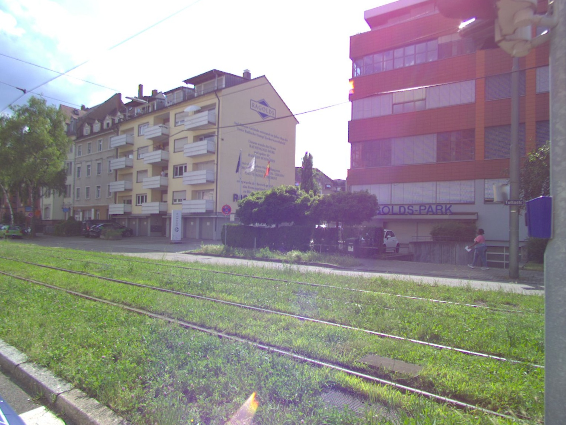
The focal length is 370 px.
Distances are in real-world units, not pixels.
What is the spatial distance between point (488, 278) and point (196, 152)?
29.6 meters

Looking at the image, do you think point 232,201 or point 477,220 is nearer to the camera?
point 477,220

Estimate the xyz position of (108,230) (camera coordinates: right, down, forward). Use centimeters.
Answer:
(-1782, 183, 3781)

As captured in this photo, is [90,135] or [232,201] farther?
[90,135]

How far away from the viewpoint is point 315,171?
52914 millimetres

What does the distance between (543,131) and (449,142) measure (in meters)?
6.75

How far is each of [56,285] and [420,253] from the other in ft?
69.9

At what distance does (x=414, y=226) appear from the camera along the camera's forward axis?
115 ft

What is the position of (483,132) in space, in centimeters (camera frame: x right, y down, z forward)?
(1672, -645, 3076)

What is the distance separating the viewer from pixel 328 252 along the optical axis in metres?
21.3

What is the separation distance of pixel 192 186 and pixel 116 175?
1622 cm

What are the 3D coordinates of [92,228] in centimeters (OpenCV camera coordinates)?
(-2016, 168, 3924)

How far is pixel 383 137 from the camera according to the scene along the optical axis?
3536cm

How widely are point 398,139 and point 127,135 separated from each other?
113 ft

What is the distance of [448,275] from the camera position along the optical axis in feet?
45.6

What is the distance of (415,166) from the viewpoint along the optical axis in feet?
110

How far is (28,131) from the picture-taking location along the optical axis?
4027 cm

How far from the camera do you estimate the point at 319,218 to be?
20.9m

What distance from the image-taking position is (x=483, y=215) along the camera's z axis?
3050 cm

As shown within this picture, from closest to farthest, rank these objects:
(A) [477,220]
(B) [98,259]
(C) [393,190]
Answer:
1. (B) [98,259]
2. (A) [477,220]
3. (C) [393,190]

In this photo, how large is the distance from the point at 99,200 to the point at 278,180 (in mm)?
26562

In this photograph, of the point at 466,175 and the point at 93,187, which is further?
the point at 93,187

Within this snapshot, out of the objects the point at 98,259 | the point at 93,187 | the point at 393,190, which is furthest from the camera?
the point at 93,187
